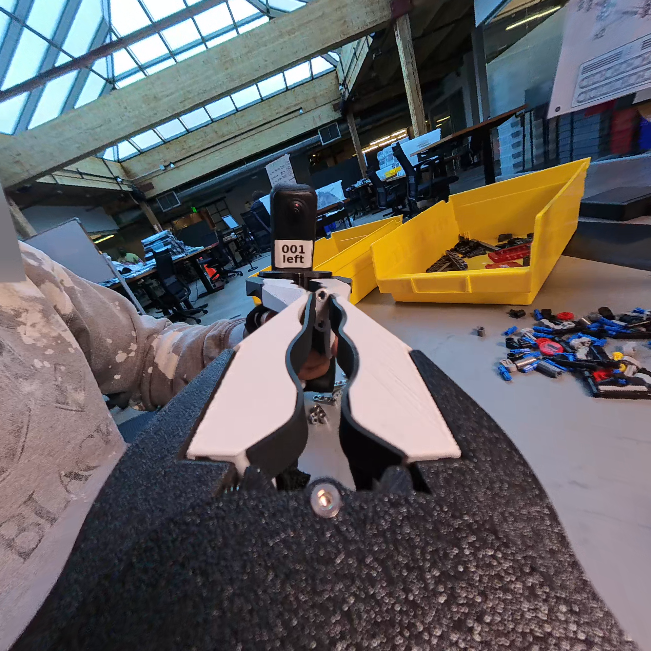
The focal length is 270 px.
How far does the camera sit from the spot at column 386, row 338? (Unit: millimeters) 102 mm
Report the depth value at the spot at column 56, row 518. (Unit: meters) 0.199 m
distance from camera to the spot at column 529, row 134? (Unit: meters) 4.386 m
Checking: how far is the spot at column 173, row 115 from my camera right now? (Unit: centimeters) 426.1 cm
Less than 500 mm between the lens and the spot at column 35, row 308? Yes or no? yes
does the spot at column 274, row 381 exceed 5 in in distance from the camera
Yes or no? no
